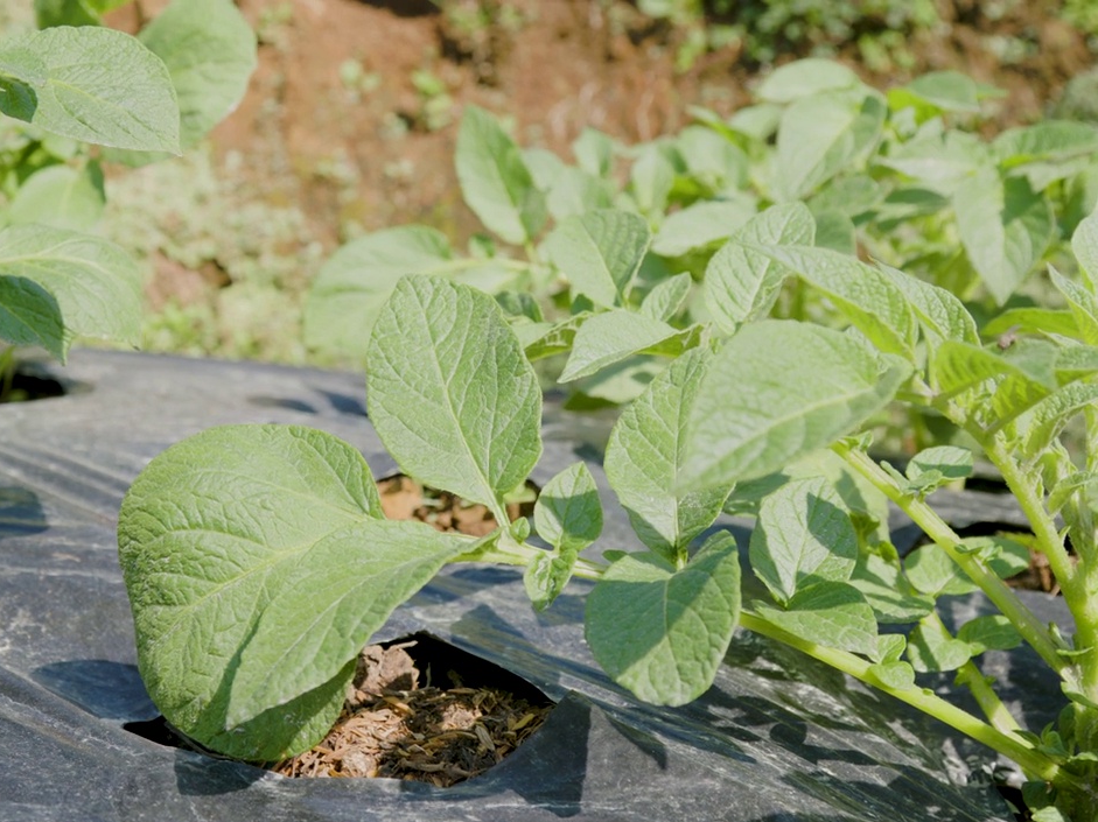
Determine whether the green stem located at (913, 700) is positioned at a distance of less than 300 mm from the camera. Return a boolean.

false

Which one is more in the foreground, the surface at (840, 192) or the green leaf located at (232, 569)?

green leaf located at (232, 569)

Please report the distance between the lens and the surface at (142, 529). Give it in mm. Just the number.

446

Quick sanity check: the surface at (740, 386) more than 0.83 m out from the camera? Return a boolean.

false

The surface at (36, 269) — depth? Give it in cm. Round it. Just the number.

54

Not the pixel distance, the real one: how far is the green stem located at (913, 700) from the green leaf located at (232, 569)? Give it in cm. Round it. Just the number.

18

